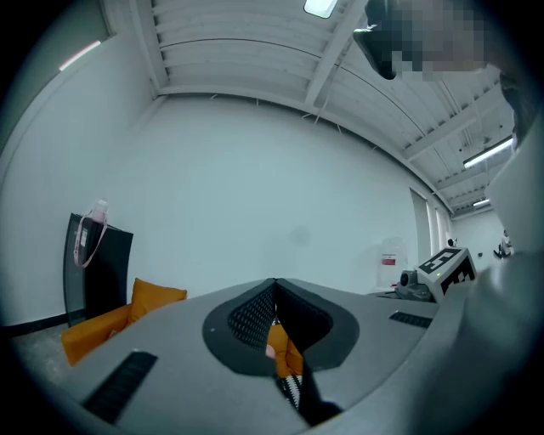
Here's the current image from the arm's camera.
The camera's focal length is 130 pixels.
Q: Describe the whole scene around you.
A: You are in a bright room with pale walls and a white ribbed ceiling fitted with strip lights. An orange chair and a dark upright panel with a pinkish strap hanging on it are on the left, and a black and white patterned object is on the right. A pale grey surface with a black-rimmed opening fills the lower part of the view, and part of a person, blurred out, shows at the top right.
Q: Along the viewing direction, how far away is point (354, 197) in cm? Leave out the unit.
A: 122.1
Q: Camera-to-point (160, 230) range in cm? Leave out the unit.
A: 77.2
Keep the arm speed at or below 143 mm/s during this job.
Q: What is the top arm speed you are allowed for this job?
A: 143 mm/s
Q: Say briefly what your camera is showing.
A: A wide fisheye view of a large white-walled room with an orange chair, a dark panel and a pale surface with a black-edged opening close to the camera.
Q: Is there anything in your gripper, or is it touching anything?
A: I can't see any object clearly held in the gripper.
